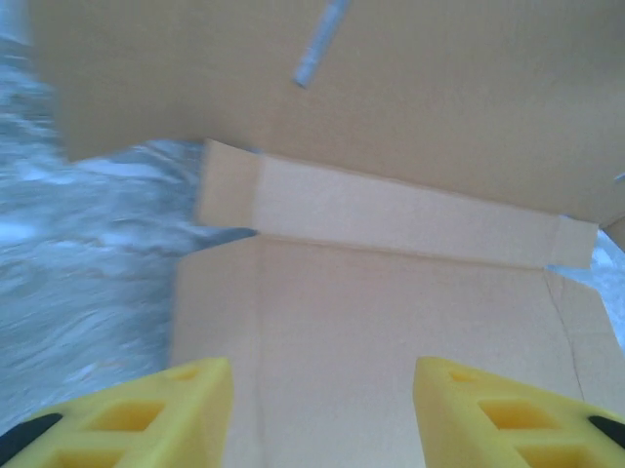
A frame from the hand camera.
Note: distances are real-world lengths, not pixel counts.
| distance from the point at column 5, row 183 to the point at column 448, row 204 | 30.0 centimeters. |
| the point at column 198, row 439 depth (from camera) | 7.1 centimeters. |
| the point at column 90, row 320 range from camera | 20.2 centimeters. |
